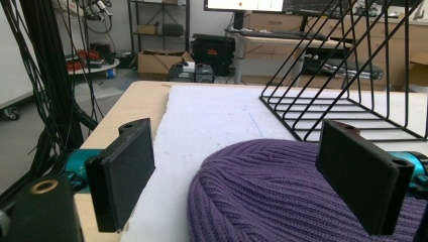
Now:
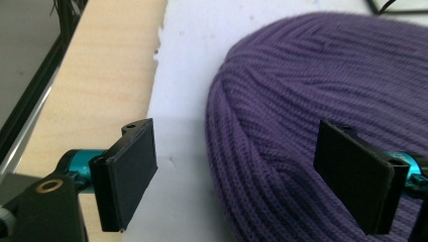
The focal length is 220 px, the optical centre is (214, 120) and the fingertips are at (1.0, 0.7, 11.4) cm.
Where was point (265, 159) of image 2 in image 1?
[237, 226]
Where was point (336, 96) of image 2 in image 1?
[282, 185]
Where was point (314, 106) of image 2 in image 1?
[268, 192]
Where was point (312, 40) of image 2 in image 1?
[260, 153]
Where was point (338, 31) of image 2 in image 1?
[276, 148]
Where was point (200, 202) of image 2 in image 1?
out of view
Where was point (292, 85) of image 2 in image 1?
[251, 180]
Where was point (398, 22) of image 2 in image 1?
[312, 145]
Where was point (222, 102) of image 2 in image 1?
[200, 191]
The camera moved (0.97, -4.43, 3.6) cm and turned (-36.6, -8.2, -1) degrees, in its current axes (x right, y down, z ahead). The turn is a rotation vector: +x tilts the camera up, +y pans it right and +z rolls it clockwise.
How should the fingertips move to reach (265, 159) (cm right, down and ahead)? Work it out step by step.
In image 1: (237, 226)
Lens distortion: small
Without the rotation = (237, 226) rotated by (36.6, 8.2, 1) degrees = (267, 79)
Parallax in y = 79 - 159 = -80 px
Pixels from centre = 79 - 120 = -41 px
Depth = (focal length · move down - pixels from centre · move ahead) / parallax = (220 · (-4.43) - (-41) · 3.6) / (-80) = (-974.6 - (-147.6)) / (-80) = -827 / (-80) = 10.3 cm
Right of the camera = (x - centre x) · depth / focal length = (265 - 214) · 10.3 / 220 = 2.4 cm
Down from the camera = (y - centre y) · depth / focal length = (159 - 120) · 10.3 / 220 = 1.8 cm
From the fingertips = (right, down, depth) - fingertips = (2.4, 1.8, 10.3) - (1.0, 0.7, 11.4) = (1.4, 1.1, -1.1) cm
If I closed now, would that point be between the fingertips? yes
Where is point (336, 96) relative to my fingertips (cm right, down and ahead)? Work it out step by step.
In image 1: (282, 185)
Lens distortion: small
Without the rotation = (282, 185) rotated by (36.6, 8.2, 1) degrees = (321, 40)
Parallax in y = 40 - 96 = -56 px
Pixels from centre = 40 - 120 = -80 px
Depth = (focal length · move down - pixels from centre · move ahead) / parallax = (220 · (-4.43) - (-80) · 3.6) / (-56) = (-974.6 - (-288)) / (-56) = -686.6 / (-56) = 12.3 cm
Right of the camera = (x - centre x) · depth / focal length = (336 - 214) · 12.3 / 220 = 6.8 cm
Down from the camera = (y - centre y) · depth / focal length = (96 - 120) · 12.3 / 220 = -1.3 cm
From the fingertips = (right, down, depth) - fingertips = (6.8, -1.3, 12.3) - (1.0, 0.7, 11.4) = (5.8, -2.0, 0.9) cm
If I closed now, would that point be between the fingertips? no
